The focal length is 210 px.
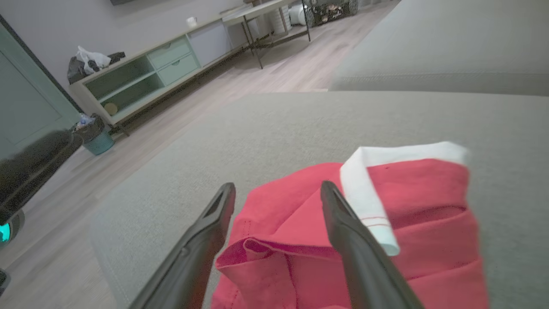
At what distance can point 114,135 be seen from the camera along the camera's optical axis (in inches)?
74.36

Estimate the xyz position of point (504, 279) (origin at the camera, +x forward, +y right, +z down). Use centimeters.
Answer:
(12.9, 15.0, 7.0)

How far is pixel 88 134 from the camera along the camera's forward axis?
4.965ft

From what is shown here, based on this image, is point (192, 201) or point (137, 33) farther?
point (137, 33)

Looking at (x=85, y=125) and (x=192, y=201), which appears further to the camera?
(x=85, y=125)

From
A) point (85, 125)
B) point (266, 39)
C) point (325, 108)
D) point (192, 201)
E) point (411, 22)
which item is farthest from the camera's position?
point (266, 39)

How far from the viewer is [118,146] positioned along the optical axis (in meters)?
1.674

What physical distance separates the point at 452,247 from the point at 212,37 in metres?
2.616

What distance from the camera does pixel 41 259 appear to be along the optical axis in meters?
0.921

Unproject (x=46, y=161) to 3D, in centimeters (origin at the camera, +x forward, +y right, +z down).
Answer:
(15.4, -17.4, -0.8)

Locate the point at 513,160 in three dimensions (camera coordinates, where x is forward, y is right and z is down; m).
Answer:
(0.183, 0.218, -0.011)

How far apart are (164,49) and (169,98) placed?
1.726 feet

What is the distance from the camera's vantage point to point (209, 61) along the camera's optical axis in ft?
7.214

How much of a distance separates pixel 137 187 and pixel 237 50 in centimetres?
254.3

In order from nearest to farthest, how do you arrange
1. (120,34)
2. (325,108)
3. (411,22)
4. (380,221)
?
(380,221) < (325,108) < (411,22) < (120,34)

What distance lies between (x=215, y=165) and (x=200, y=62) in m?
2.193

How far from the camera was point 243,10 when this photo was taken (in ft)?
6.899

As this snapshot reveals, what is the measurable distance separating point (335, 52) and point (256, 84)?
712 millimetres

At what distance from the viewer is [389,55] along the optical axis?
20.15 inches

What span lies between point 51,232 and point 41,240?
59 millimetres

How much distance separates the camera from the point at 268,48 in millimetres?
2622

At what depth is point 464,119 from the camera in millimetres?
245

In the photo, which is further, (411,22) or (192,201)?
(411,22)
